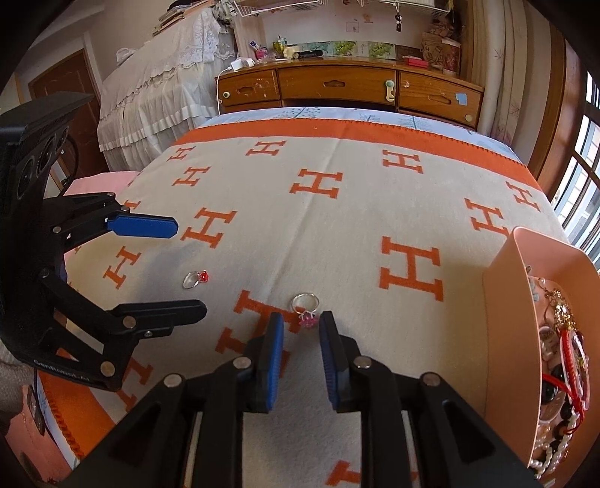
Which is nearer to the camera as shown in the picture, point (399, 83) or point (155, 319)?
point (155, 319)

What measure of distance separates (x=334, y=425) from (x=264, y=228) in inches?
5.87

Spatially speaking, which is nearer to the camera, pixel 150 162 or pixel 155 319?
pixel 155 319

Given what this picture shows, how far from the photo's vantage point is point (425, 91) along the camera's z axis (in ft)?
1.908

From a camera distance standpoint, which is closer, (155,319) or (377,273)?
(155,319)

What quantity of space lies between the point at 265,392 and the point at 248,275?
10.0 centimetres

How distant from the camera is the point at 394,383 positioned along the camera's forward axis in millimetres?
63

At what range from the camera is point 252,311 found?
0.460ft

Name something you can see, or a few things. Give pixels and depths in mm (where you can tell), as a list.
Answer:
- wooden dresser [349, 86]: 695 mm
- pink stone [307, 321]: 132 mm
- peach box [510, 319]

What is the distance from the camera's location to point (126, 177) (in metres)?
0.653

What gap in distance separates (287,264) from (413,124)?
1.109 ft

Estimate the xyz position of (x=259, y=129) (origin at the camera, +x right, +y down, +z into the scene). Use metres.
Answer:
(-0.068, -0.213, 0.331)

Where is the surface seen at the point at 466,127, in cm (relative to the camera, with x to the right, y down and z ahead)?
(64.1, -50.9, 60.1)

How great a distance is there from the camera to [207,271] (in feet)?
0.540

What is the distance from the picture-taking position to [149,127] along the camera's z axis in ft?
3.395

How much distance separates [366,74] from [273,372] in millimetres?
951

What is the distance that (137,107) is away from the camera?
0.946m

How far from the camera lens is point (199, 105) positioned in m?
0.911
